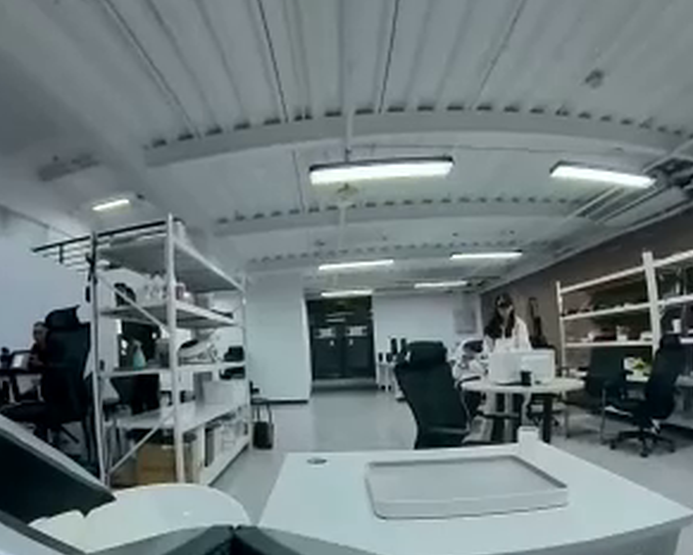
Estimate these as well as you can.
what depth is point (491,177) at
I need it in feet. 12.3
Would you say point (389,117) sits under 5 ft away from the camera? no
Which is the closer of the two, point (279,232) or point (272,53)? point (272,53)
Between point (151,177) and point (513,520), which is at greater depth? point (151,177)
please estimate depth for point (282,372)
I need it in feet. 14.8
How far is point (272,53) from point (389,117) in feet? 3.0
